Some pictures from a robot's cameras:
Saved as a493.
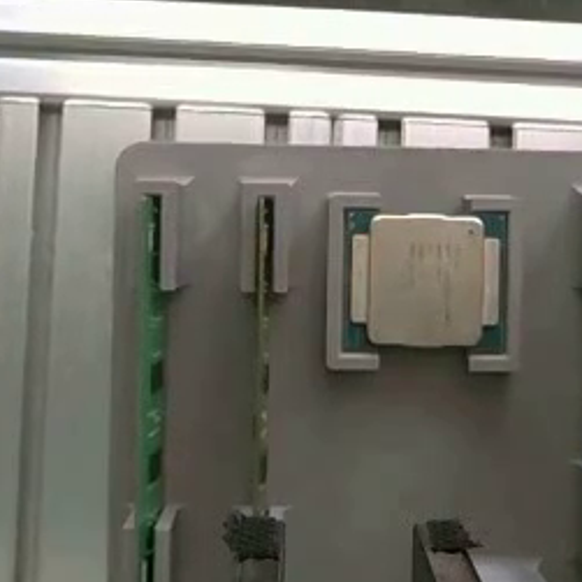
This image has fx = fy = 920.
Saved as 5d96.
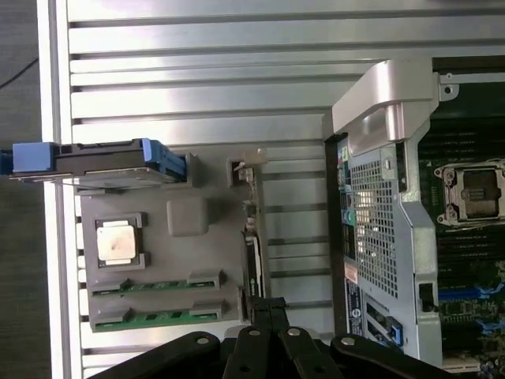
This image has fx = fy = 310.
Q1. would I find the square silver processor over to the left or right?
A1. left

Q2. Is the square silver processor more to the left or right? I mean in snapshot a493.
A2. right

